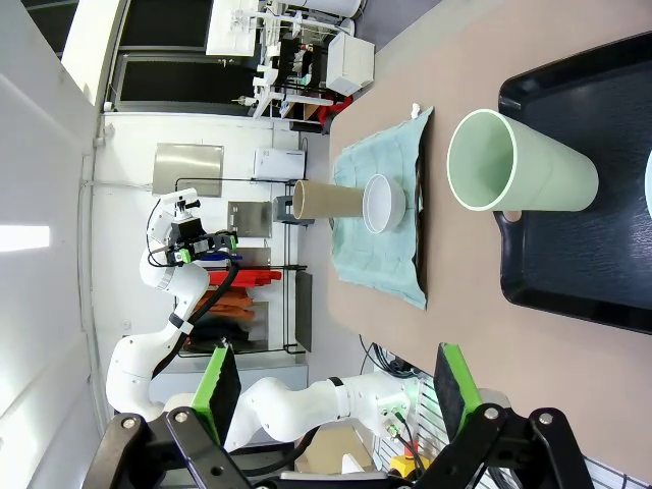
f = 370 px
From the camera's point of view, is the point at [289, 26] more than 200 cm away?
yes

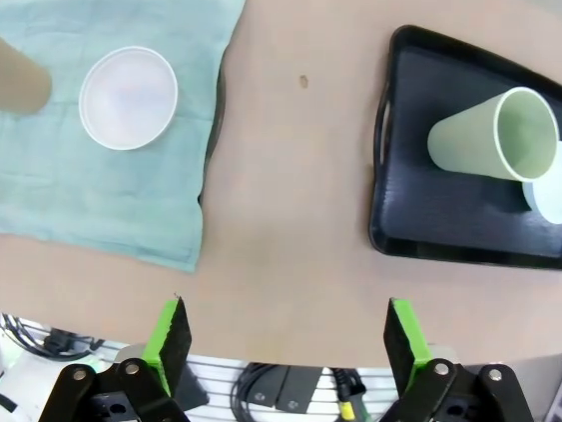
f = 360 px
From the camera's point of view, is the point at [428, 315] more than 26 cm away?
yes

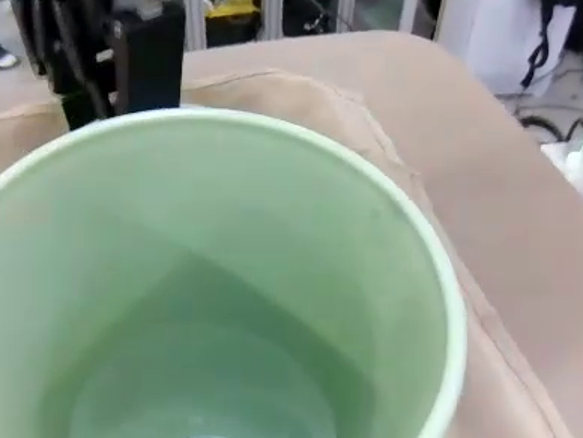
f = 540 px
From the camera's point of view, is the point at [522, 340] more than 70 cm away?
no

